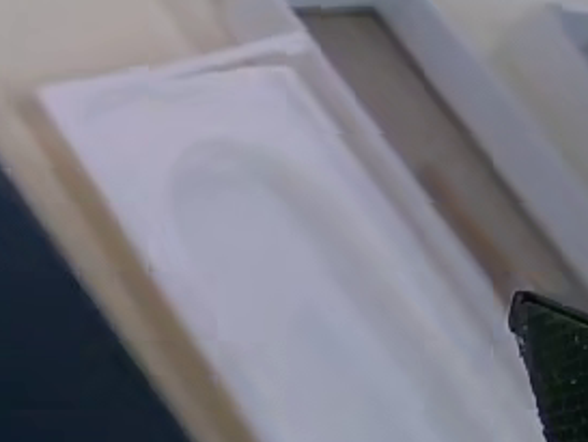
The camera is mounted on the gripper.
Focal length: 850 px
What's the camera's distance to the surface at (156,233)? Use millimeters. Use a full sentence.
The distance from the camera to the surface at (156,233) is 203 mm.
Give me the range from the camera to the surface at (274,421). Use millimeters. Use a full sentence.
The surface at (274,421) lies at roughly 190 mm from the camera.
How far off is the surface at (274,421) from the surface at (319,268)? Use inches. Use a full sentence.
From the surface at (319,268) to the surface at (274,421) it is 2.1 in.
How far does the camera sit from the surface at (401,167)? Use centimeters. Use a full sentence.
The z-distance from the camera to the surface at (401,167) is 27.7 cm.
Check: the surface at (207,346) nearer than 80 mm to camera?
no
